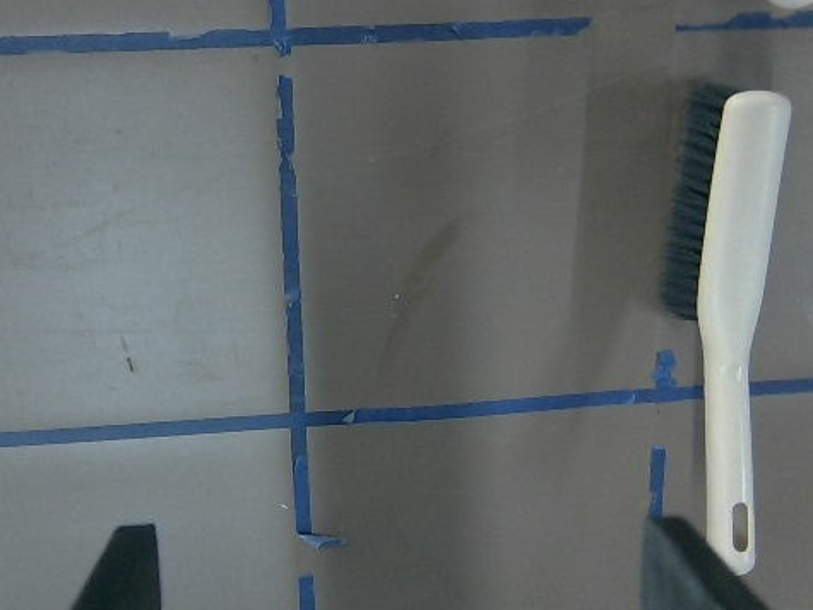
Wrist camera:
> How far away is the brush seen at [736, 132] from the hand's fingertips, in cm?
37.2
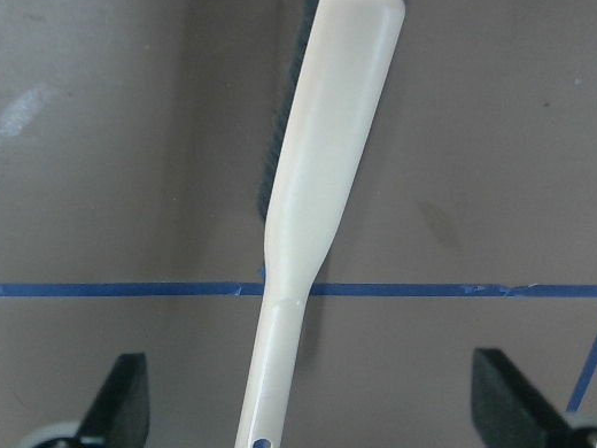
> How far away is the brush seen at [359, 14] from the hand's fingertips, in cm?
14.3
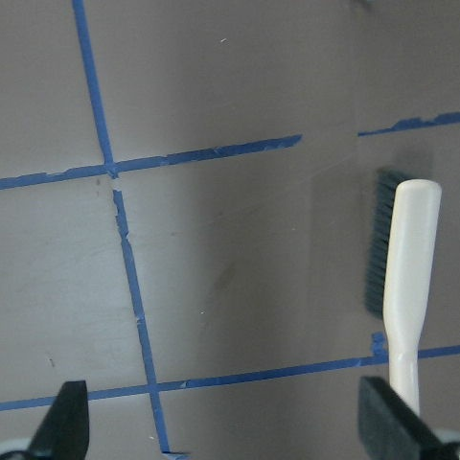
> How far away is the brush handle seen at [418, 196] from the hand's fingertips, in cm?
29.6
